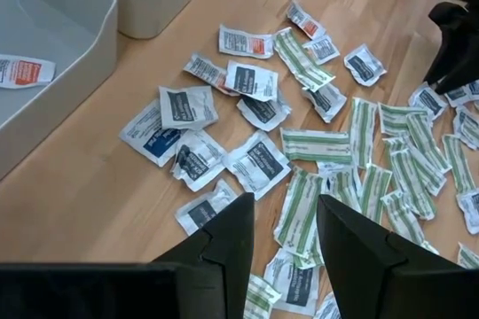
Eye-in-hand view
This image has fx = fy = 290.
To pass between the white sachet located at 153,141 and the green-and-white bandage strip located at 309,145 without going around either, which side of the white sachet located at 153,141 should the fingers skim past, right or left?
right

In a horizontally flipped copy of this photo, which side would the white sachet located at 153,141 be on compared with the green-and-white bandage strip, right or left?
right

